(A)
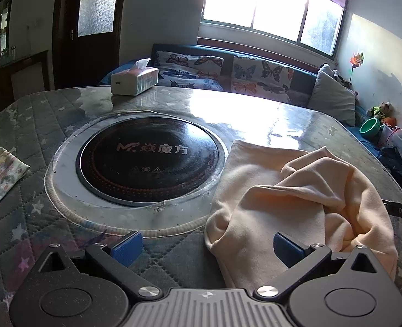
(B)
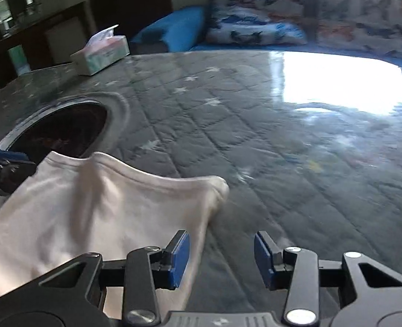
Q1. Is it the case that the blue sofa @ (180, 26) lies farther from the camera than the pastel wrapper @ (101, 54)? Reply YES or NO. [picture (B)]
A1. YES.

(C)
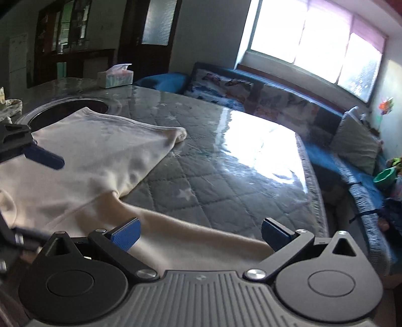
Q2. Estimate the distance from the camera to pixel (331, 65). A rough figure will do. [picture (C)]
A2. 72 in.

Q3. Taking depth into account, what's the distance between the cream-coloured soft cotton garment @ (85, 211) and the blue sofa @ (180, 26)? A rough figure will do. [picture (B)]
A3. 55 in.

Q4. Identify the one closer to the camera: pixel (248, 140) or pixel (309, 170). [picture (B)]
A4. Pixel (309, 170).

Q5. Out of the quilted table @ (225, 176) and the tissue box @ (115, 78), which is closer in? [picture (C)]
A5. The quilted table.

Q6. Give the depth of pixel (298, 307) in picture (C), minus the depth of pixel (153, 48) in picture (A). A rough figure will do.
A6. -64 in.

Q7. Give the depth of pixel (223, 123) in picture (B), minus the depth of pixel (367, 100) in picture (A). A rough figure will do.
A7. -56 in.

